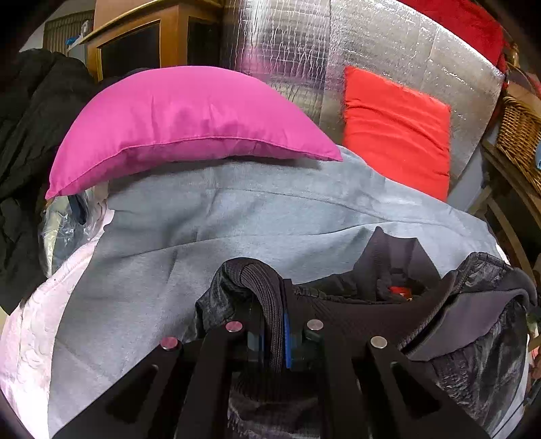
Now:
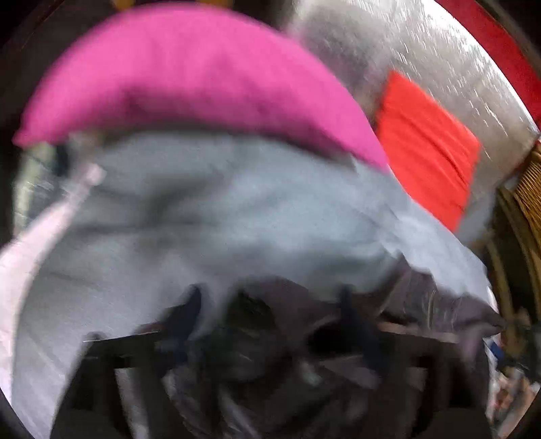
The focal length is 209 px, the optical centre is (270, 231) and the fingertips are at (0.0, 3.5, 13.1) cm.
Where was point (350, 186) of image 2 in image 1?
[318, 183]
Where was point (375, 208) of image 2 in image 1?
[347, 196]
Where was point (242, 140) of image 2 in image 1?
[220, 168]
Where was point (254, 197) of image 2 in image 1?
[239, 210]
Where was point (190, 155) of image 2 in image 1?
[182, 187]
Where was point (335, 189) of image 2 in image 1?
[305, 189]
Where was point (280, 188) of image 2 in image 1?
[259, 199]
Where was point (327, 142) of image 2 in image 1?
[286, 153]
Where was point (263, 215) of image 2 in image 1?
[250, 223]
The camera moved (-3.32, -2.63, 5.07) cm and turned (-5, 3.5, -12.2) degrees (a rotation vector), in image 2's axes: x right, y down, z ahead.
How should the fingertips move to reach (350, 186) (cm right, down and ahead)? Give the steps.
Match in image 1: (318, 183)
Lens distortion: too large to triangulate
Estimated depth ~ 26.4 cm
Right of the camera ~ 10.9 cm
Down from the camera ~ -6.0 cm
From the fingertips = (right, down, depth) - fingertips = (10.9, -6.0, 26.4) - (0.0, 3.5, 13.1) = (10.9, -9.5, 13.3) cm
Is that point where the fingertips would close? no
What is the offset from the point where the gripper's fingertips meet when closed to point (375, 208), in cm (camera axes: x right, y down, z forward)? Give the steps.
Match in image 1: (347, 196)
Lens distortion: too large to triangulate
Estimated depth ~ 28.3 cm
Right of the camera ~ 15.8 cm
Down from the camera ~ -3.4 cm
From the fingertips = (right, down, depth) - fingertips = (15.8, -3.4, 28.3) - (0.0, 3.5, 13.1) = (15.8, -6.9, 15.2) cm
Is that point where the fingertips would close? no
